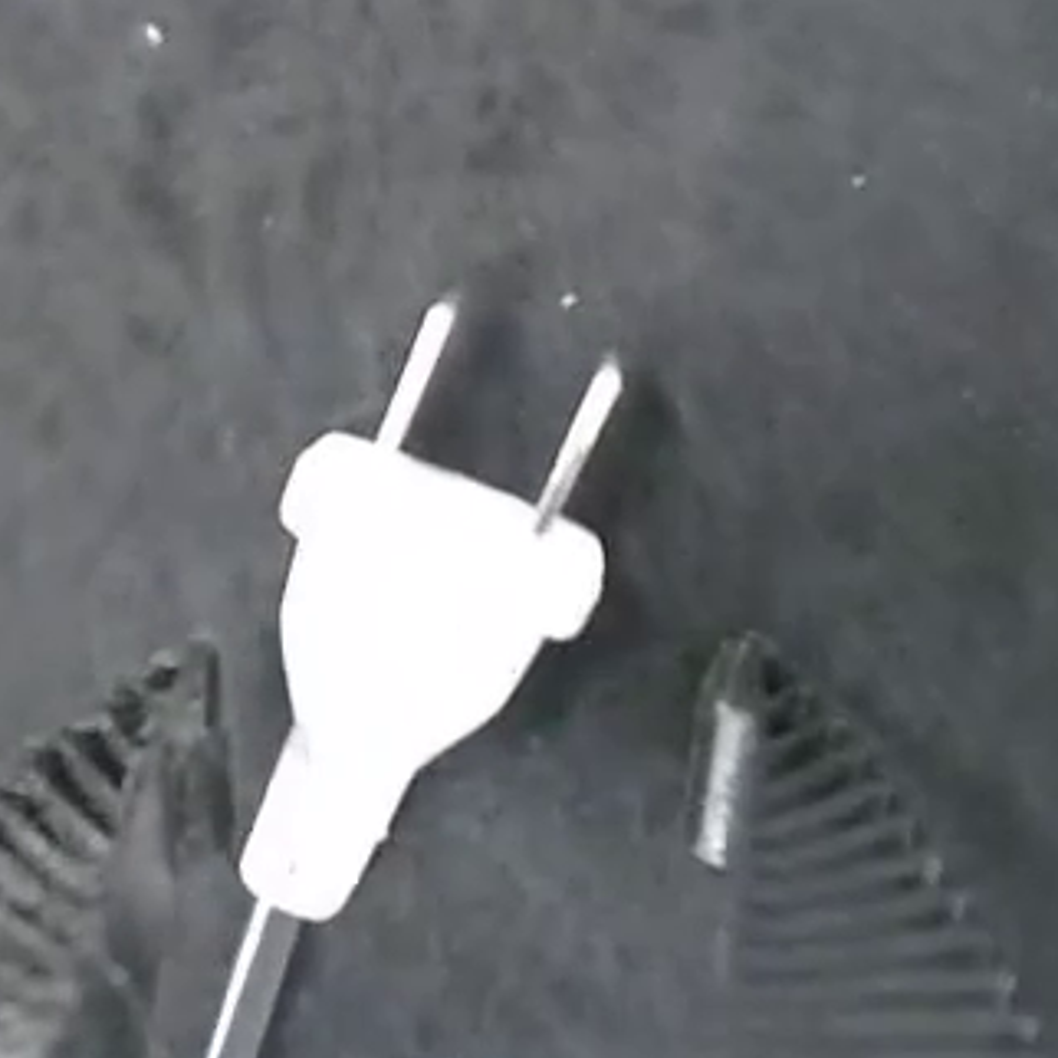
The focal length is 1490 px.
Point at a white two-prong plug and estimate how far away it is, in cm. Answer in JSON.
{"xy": [435, 579], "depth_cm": 11.9}
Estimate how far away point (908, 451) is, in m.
0.116
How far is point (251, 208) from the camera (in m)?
0.120
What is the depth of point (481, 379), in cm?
12.0
